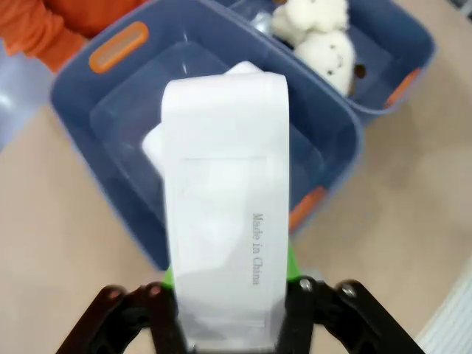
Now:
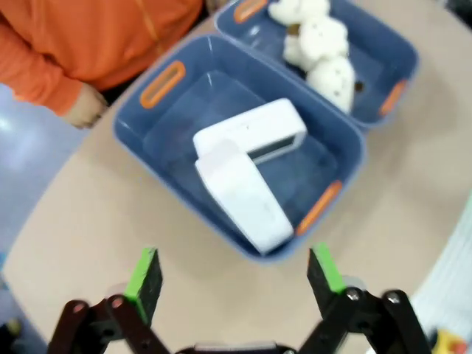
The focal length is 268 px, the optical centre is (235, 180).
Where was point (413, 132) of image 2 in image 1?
[423, 137]
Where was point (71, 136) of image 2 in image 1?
hidden
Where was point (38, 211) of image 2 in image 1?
out of view
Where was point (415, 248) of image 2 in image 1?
[414, 283]
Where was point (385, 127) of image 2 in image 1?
[390, 126]
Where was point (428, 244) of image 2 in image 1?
[431, 278]
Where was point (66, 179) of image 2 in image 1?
[13, 152]
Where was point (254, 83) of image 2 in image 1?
[228, 54]
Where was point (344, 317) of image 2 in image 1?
on the gripper
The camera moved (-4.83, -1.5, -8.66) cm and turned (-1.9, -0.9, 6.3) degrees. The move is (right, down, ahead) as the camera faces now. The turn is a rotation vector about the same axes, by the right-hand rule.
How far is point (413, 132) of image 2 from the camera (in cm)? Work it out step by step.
Match in image 1: (423, 137)
Lens distortion: too large to triangulate
Depth ≈ 38.5 cm
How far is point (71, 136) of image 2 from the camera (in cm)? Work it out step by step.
Match in image 1: hidden, so can't triangulate
Depth ≈ 141.9 cm
